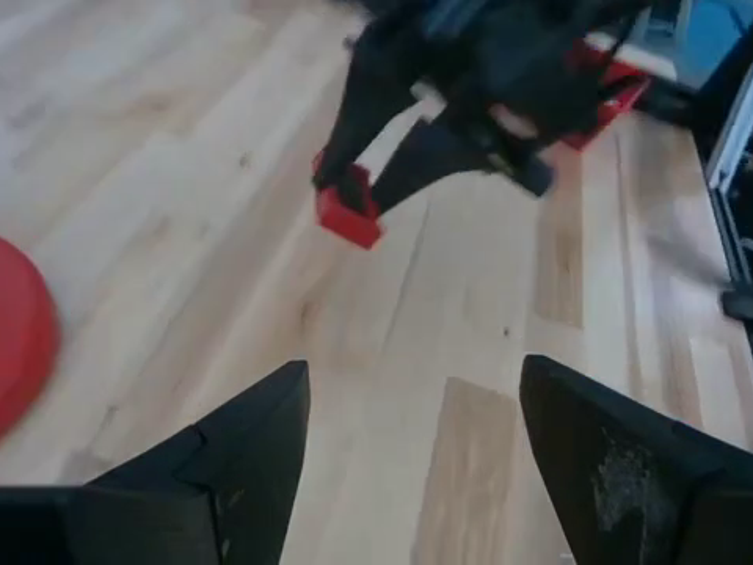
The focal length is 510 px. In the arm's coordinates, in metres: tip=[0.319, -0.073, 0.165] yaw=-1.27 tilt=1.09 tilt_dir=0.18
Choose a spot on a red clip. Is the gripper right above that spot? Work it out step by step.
Red clip: at (352, 225)
Where the gripper would land: below the image
Error right in the image ≈ -0.003 m
Error up in the image ≈ 0.143 m
Image right, in the arm's axes = (cos(yaw), sin(yaw)) = (cos(-1.27), sin(-1.27)) = (0.296, -0.955)
Image up, in the arm's axes = (-sin(yaw), cos(yaw)) = (0.955, 0.296)
Move = error right × image right + error up × image up = -0.003 × (0.296, -0.955) + 0.143 × (0.955, 0.296) = (0.136, 0.045) m
Target = tip + move = (0.319, -0.073) + (0.136, 0.045) = (0.455, -0.028) m
Distance to move = √(0.136² + 0.045²) = 0.143 m
Lined up (within 0.02 m)? 0.143 ≥ 0.02, so no
